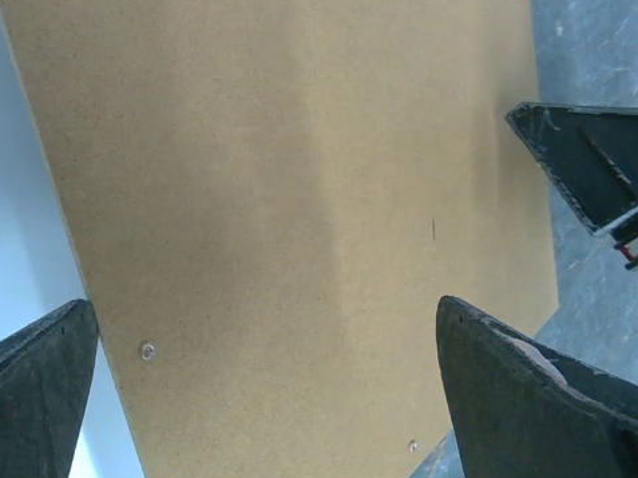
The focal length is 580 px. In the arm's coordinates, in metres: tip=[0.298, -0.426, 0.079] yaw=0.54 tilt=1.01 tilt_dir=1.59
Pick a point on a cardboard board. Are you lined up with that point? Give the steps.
Cardboard board: pixel (278, 71)
Where the gripper would land if lowered straight down: (182, 294)
Offset right in the picture ≈ 0.040 m
Offset up in the picture ≈ 0.075 m
Picture right, in the arm's axes = (cos(yaw), sin(yaw)) = (cos(0.54), sin(0.54)) = (0.858, 0.514)
Picture up, in the arm's axes = (-sin(yaw), cos(yaw)) = (-0.514, 0.858)
Move = offset right × picture right + offset up × picture up = 0.040 × (0.858, 0.514) + 0.075 × (-0.514, 0.858) = (-0.004, 0.085) m
New position = tip + move = (0.298, -0.426) + (-0.004, 0.085) = (0.294, -0.341) m
Length of the move = √((-0.004)² + 0.085²) = 0.085 m
Lined up (within 0.02 m)? 0.085 ≥ 0.02, so no
